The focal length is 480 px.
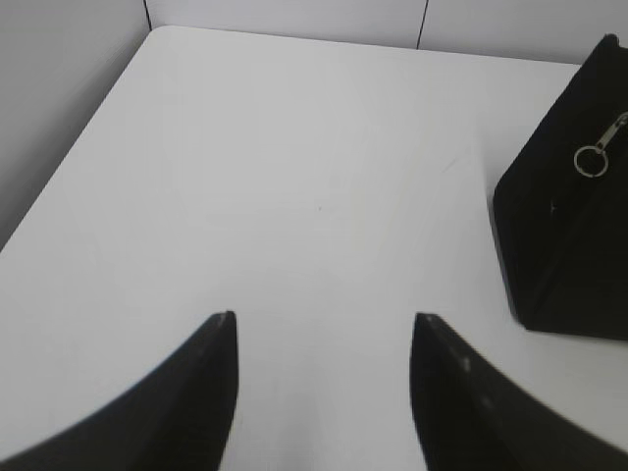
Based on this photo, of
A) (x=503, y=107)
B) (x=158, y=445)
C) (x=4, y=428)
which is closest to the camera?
(x=158, y=445)

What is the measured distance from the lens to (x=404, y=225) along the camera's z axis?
0.467m

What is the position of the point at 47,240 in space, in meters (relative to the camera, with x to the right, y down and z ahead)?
(-0.231, 0.016, 0.417)

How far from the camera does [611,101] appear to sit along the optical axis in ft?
0.998

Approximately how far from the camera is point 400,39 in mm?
688

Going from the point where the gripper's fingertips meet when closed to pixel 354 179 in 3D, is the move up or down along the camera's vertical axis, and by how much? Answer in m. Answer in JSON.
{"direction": "up", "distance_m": 0.078}

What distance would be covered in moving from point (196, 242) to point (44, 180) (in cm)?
20.2

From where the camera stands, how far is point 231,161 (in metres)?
0.508

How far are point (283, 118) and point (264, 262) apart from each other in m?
0.217

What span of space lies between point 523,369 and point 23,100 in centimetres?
50.2

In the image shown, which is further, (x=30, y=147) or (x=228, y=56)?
(x=228, y=56)

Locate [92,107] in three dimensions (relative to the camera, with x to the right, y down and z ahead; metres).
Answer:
(-0.267, -0.137, 0.580)

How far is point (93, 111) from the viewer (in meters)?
0.592

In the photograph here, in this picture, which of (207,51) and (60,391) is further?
(207,51)

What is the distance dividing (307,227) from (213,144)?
0.502ft

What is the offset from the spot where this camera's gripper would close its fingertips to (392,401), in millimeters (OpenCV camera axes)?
(51, 95, 224)

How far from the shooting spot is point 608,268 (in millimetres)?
331

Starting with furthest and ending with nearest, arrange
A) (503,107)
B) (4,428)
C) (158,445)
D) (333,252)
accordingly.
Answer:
(503,107) → (333,252) → (4,428) → (158,445)

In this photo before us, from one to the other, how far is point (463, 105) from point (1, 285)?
53.7cm

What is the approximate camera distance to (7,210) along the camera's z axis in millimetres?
455

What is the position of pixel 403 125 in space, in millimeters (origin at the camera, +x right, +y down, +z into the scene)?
(106, -117, 584)

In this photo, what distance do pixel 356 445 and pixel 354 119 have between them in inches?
14.95

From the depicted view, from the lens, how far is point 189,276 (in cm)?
40.3

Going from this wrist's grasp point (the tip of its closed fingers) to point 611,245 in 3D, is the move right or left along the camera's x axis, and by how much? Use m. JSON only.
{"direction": "right", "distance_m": 0.191}

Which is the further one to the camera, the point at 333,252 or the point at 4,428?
the point at 333,252

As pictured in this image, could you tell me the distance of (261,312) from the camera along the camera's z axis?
387 mm

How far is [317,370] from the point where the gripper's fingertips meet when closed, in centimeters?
24.7
